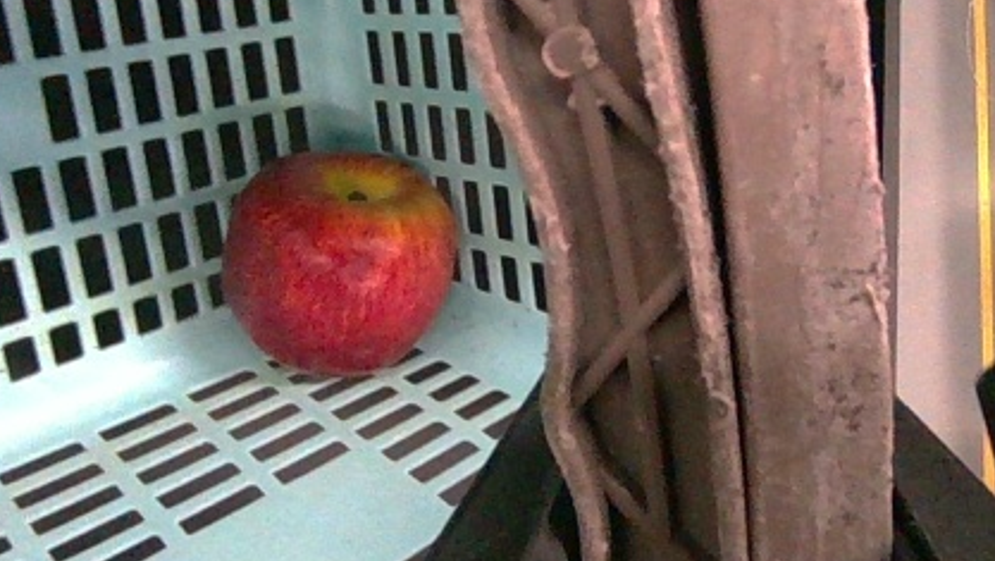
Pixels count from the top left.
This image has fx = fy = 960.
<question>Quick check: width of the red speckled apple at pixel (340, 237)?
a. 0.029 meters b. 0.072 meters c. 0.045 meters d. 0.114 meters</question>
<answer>b. 0.072 meters</answer>
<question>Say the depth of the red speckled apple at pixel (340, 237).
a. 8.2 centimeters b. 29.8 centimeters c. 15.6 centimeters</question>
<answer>b. 29.8 centimeters</answer>
